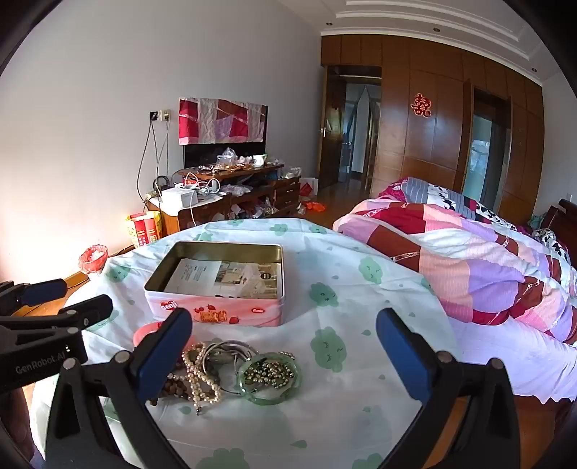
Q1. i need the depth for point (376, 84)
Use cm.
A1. 272.1 centimeters

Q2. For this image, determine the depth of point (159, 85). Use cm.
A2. 109.2 centimeters

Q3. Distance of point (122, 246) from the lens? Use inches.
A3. 52.5 inches

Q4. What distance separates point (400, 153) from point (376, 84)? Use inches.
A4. 57.5 inches

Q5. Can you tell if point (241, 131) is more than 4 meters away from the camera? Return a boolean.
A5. False

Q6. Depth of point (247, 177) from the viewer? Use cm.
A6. 188.0 centimeters

